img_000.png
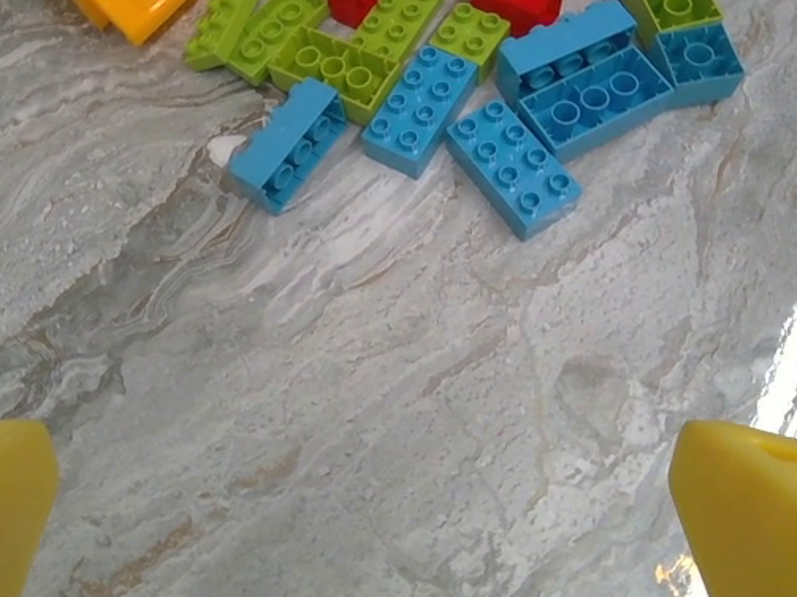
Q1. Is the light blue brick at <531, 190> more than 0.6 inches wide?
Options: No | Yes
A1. Yes

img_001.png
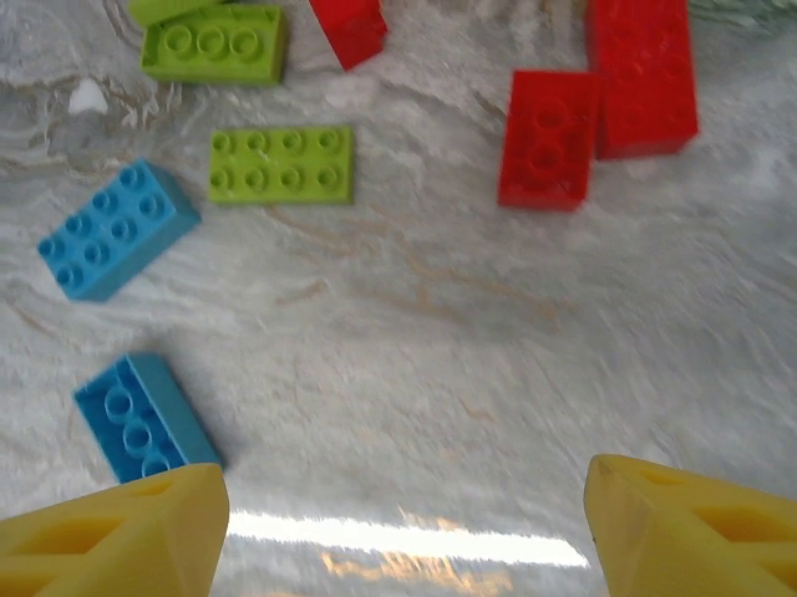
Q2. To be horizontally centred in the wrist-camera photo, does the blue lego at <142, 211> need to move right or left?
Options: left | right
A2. right

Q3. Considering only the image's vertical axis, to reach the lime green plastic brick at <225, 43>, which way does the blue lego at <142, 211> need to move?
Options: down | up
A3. up

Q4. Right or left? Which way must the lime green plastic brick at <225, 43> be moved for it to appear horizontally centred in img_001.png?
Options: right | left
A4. right

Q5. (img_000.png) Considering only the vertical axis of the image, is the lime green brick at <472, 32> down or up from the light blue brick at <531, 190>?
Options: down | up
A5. up

